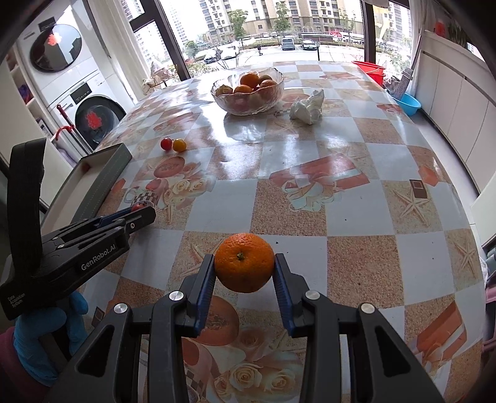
Pushing the large orange at (243, 258) to the bowl at (240, 104) moves it, in depth from the camera, farther
For the white tissue at (307, 109) versus the large orange at (243, 258) in the camera frame, the vertical direction is up.
Pushing the white tissue at (307, 109) to the large orange at (243, 258) moves it, in depth from the camera, closer
the on-screen vertical direction for getting the bowl at (240, 104) to the large orange at (243, 258) is down
